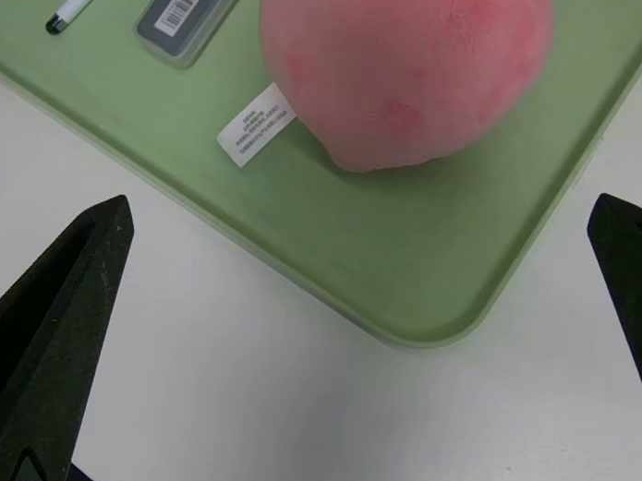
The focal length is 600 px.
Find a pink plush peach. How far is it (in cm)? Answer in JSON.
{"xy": [406, 2], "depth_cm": 22.3}
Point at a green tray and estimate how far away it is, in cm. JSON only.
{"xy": [402, 242], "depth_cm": 29.4}
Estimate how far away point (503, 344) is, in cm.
28.2
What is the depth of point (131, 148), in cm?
32.4
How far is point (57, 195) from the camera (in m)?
0.329
